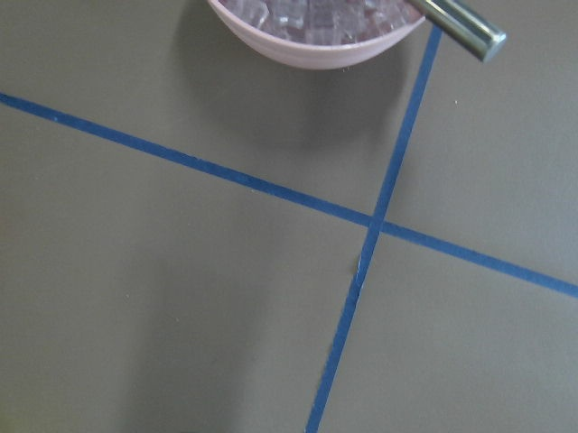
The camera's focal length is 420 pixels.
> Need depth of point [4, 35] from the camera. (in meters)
about 0.362 meters
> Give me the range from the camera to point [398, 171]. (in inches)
about 14.1 inches
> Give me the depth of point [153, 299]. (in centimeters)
about 34.4 centimeters
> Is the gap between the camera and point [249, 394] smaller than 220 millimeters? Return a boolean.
false
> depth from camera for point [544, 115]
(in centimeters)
about 36.6 centimeters
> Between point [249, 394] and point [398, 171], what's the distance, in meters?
about 0.223 meters
